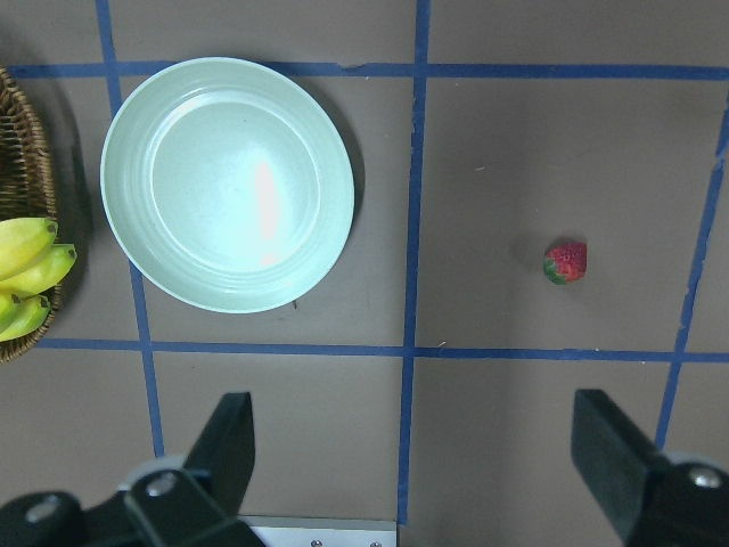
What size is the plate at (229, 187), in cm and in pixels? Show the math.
Real size ≈ 19.5 cm
Edge pixels: (133, 91), (320, 278)
Size in pixels = √((320 − 133)² + (278 − 91)²) = 264 px
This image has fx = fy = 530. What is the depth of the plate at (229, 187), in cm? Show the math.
Distance from the camera = focal length × real size ÷ size in pixels = 530 × 19.5 ÷ 264 = 39.1 cm
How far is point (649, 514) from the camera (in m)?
0.086
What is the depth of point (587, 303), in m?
0.456
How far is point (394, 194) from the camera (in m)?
0.430
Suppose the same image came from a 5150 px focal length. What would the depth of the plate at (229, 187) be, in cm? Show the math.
Distance from the camera = focal length × real size ÷ size in pixels = 5150 × 19.5 ÷ 264 = 380.4 cm
